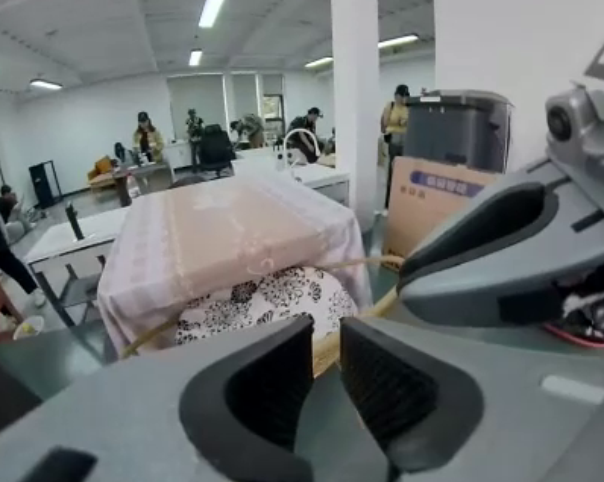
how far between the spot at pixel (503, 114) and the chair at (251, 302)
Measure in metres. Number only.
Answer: 1.447
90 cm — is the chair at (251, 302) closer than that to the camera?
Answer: Yes
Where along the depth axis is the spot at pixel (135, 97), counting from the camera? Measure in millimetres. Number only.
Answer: 3924
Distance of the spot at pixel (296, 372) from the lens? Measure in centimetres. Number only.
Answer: 9.0
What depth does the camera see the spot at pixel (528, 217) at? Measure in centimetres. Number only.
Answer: 9.1
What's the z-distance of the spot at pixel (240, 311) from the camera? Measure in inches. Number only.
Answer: 22.8
